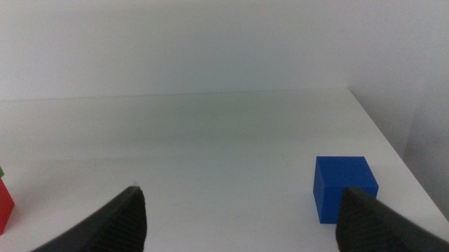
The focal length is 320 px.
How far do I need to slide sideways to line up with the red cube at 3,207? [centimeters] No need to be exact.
Something like 25 centimeters to the left.
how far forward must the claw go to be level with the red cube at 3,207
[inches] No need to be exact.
8 inches from the fingertips.
